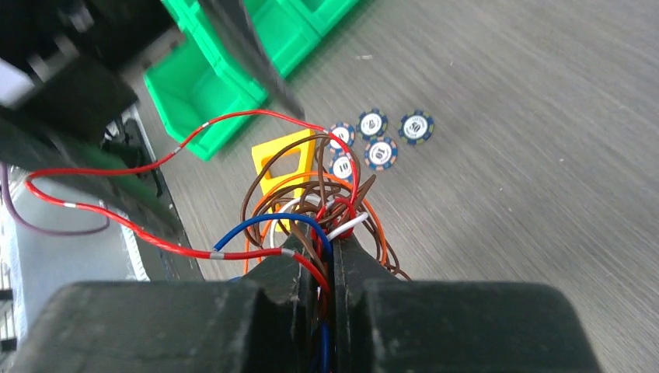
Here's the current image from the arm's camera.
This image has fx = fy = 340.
distance camera to the surface at <417, 122> ... 382 mm
camera depth of the surface at <181, 267> ... 516 mm
which nearer the surface at <538, 85> vs the surface at <252, 123> ... the surface at <538, 85>
depth of the surface at <299, 75> ... 481 mm
